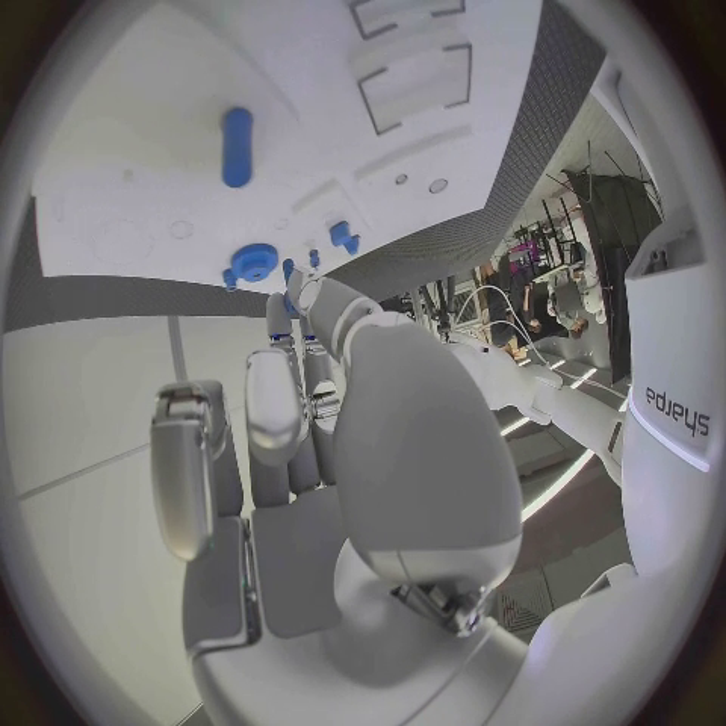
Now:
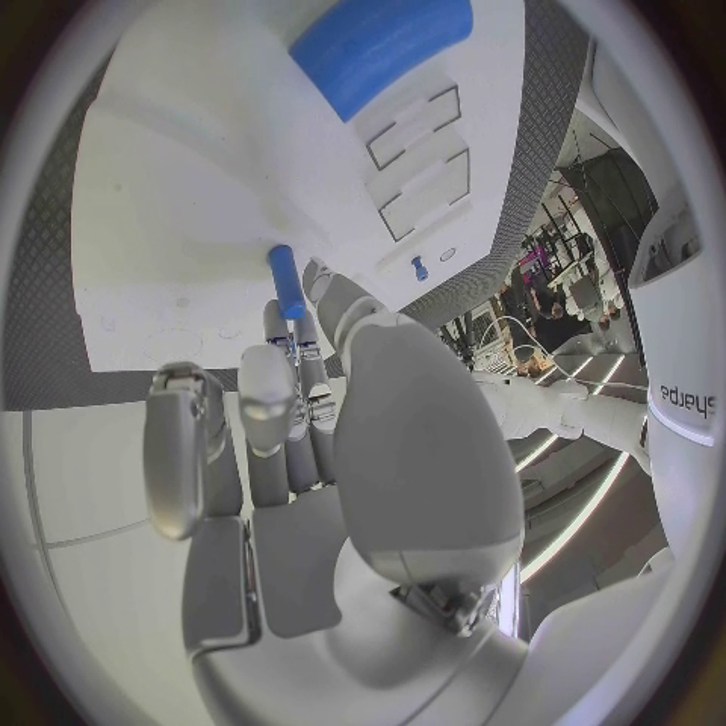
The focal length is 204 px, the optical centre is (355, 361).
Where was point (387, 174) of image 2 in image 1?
[374, 48]
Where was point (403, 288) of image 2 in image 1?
[384, 216]
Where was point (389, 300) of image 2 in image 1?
[367, 226]
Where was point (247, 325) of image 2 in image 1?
[202, 224]
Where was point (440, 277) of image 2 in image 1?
[428, 217]
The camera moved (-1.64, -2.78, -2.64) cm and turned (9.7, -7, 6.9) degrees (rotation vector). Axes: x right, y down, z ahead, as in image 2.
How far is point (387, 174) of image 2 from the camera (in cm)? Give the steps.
Same point in image 1: (374, 48)
Lens distortion: too large to triangulate
Depth ≈ 9.9 cm
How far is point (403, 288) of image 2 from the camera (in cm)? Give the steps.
Same point in image 1: (384, 216)
Lens distortion: too large to triangulate
Depth ≈ 26.8 cm
